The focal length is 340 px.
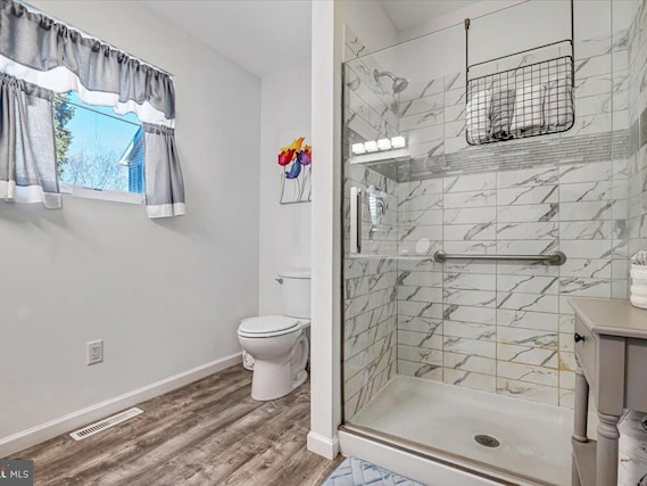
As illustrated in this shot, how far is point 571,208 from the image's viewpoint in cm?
181

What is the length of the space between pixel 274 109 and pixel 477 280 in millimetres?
2050

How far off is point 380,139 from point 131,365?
1.95m

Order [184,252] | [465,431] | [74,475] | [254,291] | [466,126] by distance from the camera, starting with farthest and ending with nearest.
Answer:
[254,291] → [184,252] → [466,126] → [465,431] → [74,475]

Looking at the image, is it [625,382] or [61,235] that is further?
[61,235]

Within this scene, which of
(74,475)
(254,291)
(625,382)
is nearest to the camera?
(625,382)

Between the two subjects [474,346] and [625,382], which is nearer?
[625,382]

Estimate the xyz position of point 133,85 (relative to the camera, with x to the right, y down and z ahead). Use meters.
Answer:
(-1.12, -0.93, 2.00)

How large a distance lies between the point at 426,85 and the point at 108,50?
1.84m

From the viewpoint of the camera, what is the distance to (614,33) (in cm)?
171

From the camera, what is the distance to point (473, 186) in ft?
6.68

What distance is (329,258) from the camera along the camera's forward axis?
5.14ft

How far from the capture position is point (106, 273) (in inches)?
74.0

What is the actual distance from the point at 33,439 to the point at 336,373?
4.71ft

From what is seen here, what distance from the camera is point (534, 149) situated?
187 cm

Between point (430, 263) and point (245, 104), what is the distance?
1924 millimetres

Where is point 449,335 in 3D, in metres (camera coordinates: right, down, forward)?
(0.78, 0.57, 2.12)

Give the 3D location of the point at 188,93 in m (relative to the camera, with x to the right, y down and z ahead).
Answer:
(-0.93, -1.02, 2.33)

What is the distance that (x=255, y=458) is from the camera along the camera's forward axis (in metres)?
1.51

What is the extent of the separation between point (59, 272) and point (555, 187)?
260cm

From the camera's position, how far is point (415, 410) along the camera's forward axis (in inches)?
72.7

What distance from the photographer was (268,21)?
2.23 m
